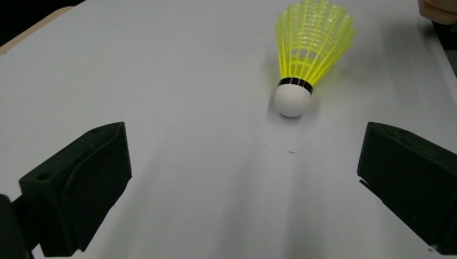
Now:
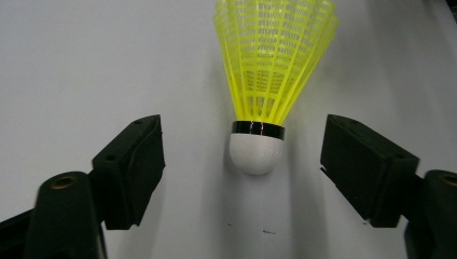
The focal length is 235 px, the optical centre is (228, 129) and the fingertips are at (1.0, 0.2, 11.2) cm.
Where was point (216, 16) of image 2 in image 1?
[278, 22]
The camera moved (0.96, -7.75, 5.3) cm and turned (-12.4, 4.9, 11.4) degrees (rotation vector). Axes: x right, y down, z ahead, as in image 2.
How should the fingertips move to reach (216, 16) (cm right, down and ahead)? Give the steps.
In image 1: (278, 22)
Lens distortion: small
Without the rotation = (278, 22) rotated by (12.4, -4.9, -11.4) degrees = (233, -53)
Shift in y = -53 - 16 = -69 px
Pixels from centre = -53 - 129 = -182 px
Depth = (focal length × move down - pixels from centre × move ahead) / shift = (235 × (-7.75) - (-182) × 5.3) / (-69) = (-1821.25 - (-964.6)) / (-69) = -856.65 / (-69) = 12.4 cm
Right of the camera = (x - centre x) × depth / focal length = (216 - 228) × 12.4 / 235 = -0.6 cm
Down from the camera = (y - centre y) × depth / focal length = (16 - 129) × 12.4 / 235 = -6.0 cm
From the fingertips = (right, down, depth) - fingertips = (-0.6, -6.0, 12.4) - (1.0, 0.2, 11.2) = (-1.6, -6.2, 1.2) cm
Would the fingertips close on that exact spot? no
